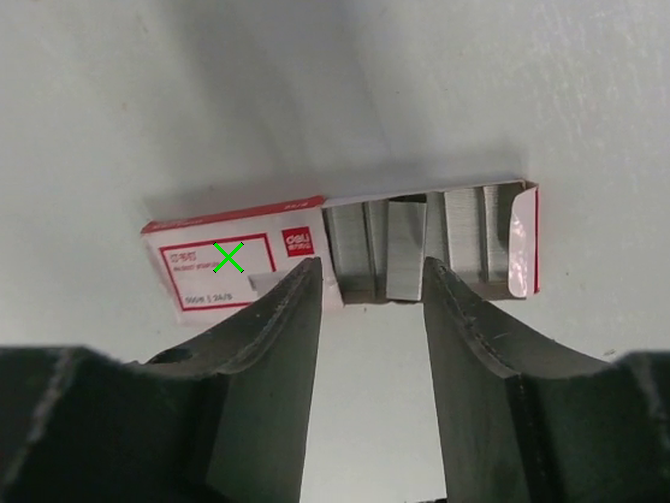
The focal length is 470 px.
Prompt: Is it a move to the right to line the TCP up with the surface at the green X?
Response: No

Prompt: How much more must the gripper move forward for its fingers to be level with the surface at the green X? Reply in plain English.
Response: About 0.5 inches along the axis.

